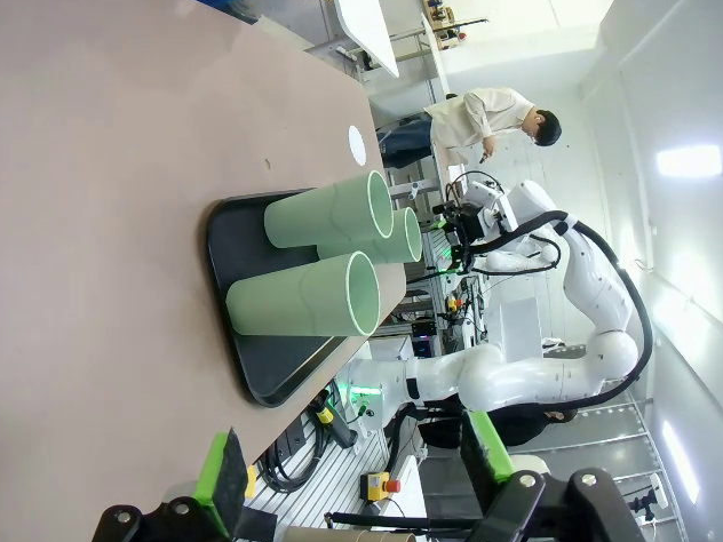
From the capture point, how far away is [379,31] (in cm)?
141.6

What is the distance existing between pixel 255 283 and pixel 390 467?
3.130ft

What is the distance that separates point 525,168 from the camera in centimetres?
430.2

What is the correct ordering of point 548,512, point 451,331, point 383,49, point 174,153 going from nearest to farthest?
point 548,512 → point 174,153 → point 383,49 → point 451,331

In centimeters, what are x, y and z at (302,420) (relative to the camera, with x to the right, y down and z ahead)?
(-12.1, 30.8, 81.4)

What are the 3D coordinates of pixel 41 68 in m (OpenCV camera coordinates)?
(-0.261, -0.170, 0.238)

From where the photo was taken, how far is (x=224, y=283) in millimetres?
453

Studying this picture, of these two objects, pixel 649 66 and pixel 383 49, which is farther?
pixel 649 66

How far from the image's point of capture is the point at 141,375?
0.33 m

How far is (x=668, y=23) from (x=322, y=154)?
3.44 meters

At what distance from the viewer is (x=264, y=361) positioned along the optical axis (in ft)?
1.66

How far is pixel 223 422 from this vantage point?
16.45 inches

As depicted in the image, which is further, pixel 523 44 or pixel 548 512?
pixel 523 44

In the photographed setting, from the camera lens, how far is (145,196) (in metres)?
0.36

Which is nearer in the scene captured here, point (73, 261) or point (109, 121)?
point (73, 261)

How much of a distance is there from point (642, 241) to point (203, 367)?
4386 millimetres

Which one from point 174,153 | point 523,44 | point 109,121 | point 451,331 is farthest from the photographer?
point 523,44

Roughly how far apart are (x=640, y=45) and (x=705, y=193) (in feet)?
4.99

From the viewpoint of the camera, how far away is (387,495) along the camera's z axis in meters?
0.97

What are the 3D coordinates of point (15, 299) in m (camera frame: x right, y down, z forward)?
(-0.243, 0.018, 0.219)

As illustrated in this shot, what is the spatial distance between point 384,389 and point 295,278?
0.67m

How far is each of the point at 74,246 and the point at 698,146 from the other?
3.61 meters

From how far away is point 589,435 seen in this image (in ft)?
11.50
